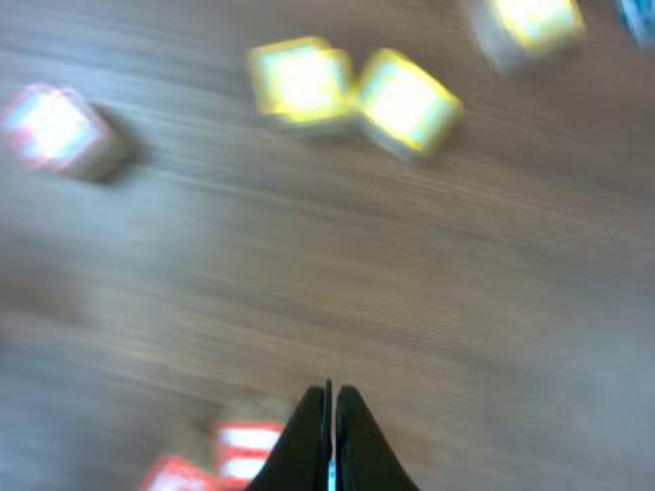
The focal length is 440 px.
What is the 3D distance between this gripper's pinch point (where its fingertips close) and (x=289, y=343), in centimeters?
13.5

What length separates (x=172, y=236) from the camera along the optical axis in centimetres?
22.8

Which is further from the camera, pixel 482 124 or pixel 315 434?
pixel 482 124

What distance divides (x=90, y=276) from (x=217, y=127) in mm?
101

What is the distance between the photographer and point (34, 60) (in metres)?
0.23

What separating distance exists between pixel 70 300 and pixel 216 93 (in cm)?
13.1

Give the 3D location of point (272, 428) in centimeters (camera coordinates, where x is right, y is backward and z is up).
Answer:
(-2.5, -20.2, -8.4)

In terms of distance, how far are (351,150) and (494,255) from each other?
0.09m

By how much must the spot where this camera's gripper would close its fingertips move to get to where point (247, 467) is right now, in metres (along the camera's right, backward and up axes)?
(-0.037, -0.103, -0.065)

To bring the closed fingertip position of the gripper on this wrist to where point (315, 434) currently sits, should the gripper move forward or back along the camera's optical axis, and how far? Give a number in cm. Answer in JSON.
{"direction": "back", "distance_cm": 2.5}

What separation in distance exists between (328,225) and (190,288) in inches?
3.05

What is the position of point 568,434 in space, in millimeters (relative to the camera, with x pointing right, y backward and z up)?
(124, -225, -98)

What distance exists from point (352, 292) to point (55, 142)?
0.16m

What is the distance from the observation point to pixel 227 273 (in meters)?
0.23

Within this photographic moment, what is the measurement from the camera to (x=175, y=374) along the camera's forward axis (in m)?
0.23

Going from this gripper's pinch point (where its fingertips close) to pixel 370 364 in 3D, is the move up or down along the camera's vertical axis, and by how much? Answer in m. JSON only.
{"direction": "down", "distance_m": 0.027}

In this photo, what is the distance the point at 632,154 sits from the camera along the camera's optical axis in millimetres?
224

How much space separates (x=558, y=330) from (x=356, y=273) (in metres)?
0.11

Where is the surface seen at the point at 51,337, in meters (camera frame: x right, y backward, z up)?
(-0.143, -0.229, -0.048)

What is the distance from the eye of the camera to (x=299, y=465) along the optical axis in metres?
0.06

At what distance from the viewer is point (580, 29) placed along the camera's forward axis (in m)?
0.22

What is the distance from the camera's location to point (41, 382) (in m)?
0.23

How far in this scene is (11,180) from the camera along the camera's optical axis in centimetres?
22.9

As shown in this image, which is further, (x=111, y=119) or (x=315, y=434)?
(x=111, y=119)
